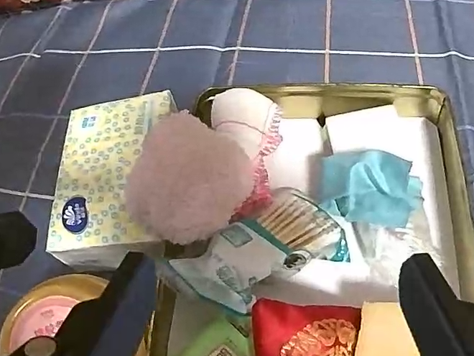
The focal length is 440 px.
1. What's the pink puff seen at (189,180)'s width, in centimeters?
6.8cm
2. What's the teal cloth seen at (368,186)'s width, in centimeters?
4.8cm
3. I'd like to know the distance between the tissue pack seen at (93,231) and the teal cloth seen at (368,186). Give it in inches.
7.4in
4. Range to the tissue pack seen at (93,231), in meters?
0.275m
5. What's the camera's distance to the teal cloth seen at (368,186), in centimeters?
28.3cm
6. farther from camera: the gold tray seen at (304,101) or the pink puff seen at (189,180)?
the gold tray
